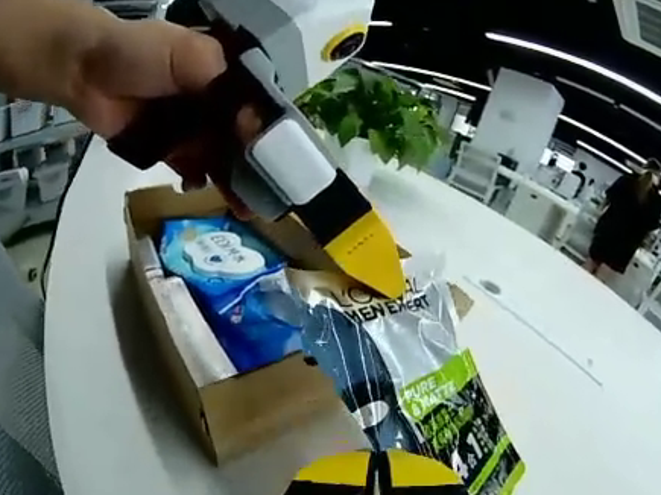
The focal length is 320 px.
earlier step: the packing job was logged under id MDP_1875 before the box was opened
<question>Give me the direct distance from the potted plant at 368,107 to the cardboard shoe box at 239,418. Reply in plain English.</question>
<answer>That's roughly 64.9 centimeters.</answer>
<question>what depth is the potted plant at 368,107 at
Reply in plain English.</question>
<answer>About 65.0 centimeters from the camera.</answer>
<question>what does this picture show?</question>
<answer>it shows a hand-held gripper with yellow tips reaching toward packets in and around an open cardboard box on a white office table.</answer>
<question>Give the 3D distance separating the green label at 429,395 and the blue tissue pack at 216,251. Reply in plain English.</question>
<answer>It comes to 27.6 centimeters.</answer>
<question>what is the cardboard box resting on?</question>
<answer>the cardboard box is on the white table.</answer>
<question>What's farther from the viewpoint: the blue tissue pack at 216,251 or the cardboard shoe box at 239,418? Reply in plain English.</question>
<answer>Looks like the blue tissue pack.</answer>
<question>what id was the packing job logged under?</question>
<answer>the packing job was logged under MDP_1875.</answer>
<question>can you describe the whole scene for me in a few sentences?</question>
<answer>a hand is holding a gripper with yellow tips over a white table in an office. on the table there's an open cardboard box with a blue packet inside, plus a l'oreal men expert packet and a leafy green plant. in the background you can see desks, chairs, strip lights and a person in dark clothes.</answer>
